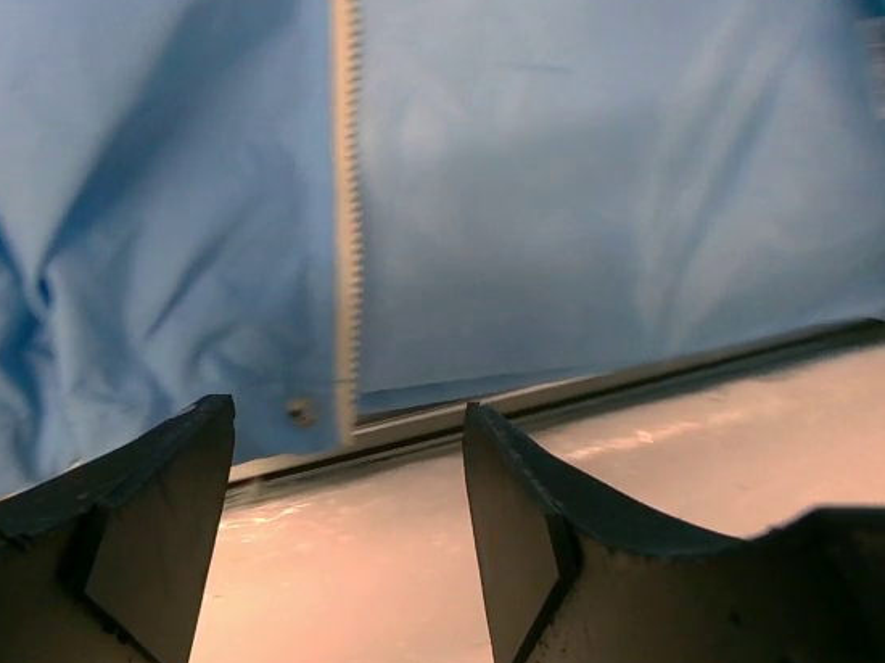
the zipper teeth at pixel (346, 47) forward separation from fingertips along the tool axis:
101 mm
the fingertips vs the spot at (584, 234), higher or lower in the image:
lower
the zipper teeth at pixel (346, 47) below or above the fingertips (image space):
above
